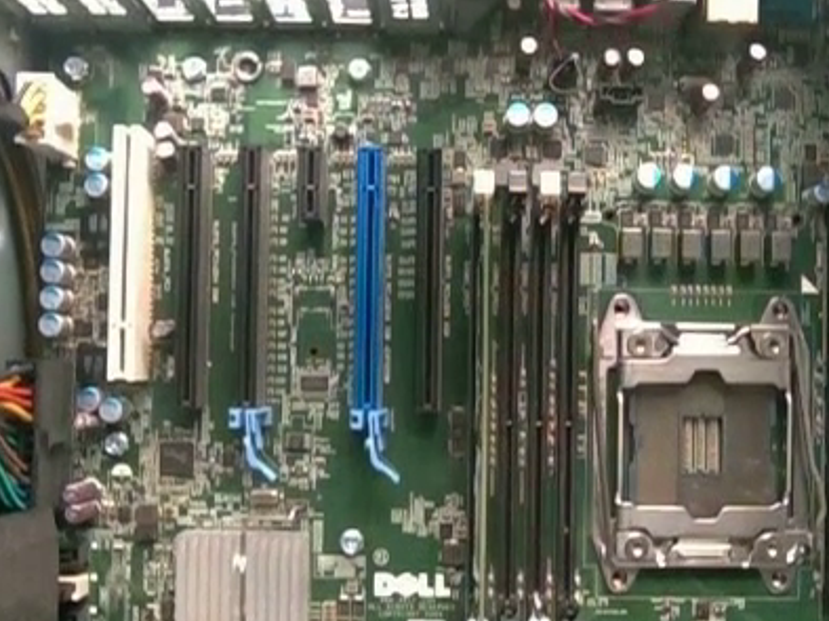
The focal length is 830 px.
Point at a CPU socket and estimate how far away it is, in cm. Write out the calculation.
Pixel: (699, 407)
Edge pixels: (701, 325), (701, 567)
Apparent size = 567 - 325 = 242 px
True size: about 8.4 cm
Depth = focal length * true size / apparent size = 830 * 8.4 / 242 = 28.8 cm
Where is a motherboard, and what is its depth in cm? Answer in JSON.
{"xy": [531, 337], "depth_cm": 28.9}
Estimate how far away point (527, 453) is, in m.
0.29
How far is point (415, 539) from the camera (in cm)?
29.0
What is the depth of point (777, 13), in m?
0.29
